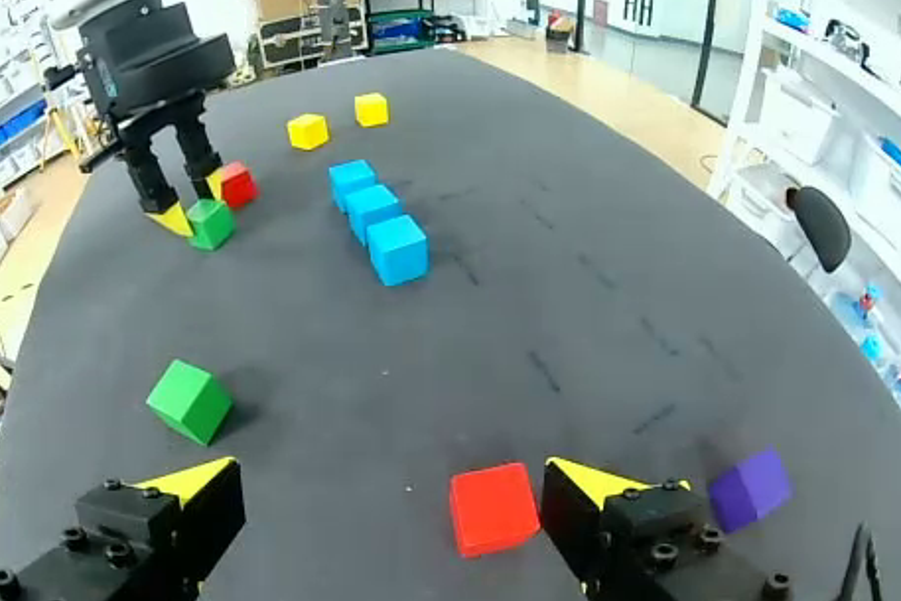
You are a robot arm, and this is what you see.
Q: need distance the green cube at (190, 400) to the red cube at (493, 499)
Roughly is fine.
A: Close to 15 centimeters.
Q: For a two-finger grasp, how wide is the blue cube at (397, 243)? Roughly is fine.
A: Looks like 4 centimeters.
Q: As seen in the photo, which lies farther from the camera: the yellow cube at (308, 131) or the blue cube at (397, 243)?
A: The yellow cube, by depth.
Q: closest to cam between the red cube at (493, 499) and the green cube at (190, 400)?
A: The red cube is closer to the camera.
